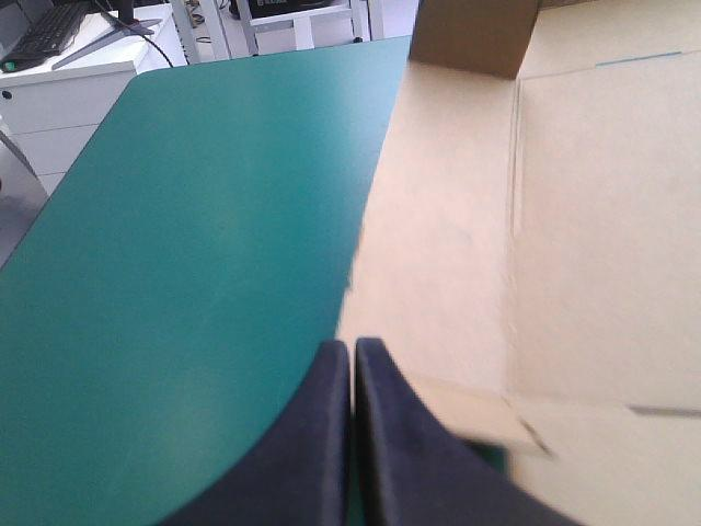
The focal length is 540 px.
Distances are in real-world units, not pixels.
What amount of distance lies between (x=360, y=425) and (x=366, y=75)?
58.9 cm

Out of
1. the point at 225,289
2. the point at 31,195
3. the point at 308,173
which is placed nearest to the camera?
the point at 225,289

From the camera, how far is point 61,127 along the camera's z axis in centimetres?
186.3

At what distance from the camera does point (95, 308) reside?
39.3 centimetres

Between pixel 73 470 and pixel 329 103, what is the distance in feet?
1.41

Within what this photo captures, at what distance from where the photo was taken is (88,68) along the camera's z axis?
174.6 centimetres

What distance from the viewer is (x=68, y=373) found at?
0.35 m

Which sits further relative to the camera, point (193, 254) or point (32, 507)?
point (193, 254)

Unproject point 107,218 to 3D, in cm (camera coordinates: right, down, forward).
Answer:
(-20.9, -1.5, 47.9)

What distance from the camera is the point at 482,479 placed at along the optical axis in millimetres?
67

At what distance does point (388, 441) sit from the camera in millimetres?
77

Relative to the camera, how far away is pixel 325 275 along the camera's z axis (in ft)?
1.28

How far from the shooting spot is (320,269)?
395 millimetres

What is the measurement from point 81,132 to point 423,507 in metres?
2.07

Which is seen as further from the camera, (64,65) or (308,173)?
(64,65)

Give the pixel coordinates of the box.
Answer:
[570, 219]

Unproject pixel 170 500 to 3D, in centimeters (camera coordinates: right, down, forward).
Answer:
(-8.9, 13.4, 27.7)

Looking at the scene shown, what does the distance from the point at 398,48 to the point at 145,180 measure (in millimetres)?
359
